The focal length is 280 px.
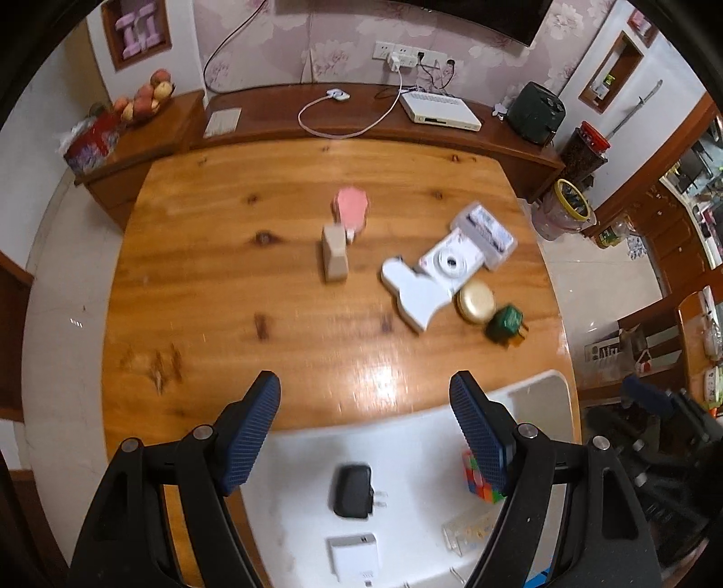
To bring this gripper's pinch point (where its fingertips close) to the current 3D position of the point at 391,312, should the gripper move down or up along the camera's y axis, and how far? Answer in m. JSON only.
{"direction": "up", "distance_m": 0.024}

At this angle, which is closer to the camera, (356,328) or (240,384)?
(240,384)

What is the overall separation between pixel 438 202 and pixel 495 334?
20.2 centimetres

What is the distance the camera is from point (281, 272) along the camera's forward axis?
0.30 meters

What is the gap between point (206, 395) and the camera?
242mm

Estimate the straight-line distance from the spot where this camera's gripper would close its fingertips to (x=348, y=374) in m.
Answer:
0.15

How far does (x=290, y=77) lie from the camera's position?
0.87 metres

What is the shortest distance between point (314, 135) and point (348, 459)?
93.4cm

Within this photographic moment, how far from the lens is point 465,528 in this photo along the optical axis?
20.3 centimetres

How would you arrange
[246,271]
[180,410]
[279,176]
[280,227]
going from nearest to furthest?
1. [180,410]
2. [246,271]
3. [280,227]
4. [279,176]

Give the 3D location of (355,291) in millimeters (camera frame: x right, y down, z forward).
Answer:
(-8, -13, 306)

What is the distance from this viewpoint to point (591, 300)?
119.0 cm

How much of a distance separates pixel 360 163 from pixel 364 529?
0.47 m

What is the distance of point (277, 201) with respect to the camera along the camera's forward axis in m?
0.33

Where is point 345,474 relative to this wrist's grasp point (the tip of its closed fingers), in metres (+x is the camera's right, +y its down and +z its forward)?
(-0.015, 0.121, 0.087)

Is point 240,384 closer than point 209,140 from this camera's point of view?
Yes

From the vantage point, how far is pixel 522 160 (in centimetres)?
102.1

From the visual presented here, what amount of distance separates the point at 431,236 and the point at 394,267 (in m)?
0.09

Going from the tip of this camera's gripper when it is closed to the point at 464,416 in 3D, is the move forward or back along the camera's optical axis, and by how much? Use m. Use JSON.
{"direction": "back", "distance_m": 0.035}

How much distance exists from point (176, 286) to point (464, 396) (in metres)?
0.32

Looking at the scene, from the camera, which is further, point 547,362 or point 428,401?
point 547,362

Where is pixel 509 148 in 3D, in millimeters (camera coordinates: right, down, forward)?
(640, -669, 949)

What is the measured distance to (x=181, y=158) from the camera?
0.34 m

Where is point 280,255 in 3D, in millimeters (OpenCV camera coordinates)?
(-94, -54, 307)

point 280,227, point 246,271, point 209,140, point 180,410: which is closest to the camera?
point 180,410

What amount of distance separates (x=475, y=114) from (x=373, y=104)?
1.679 feet

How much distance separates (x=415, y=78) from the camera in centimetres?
94.2
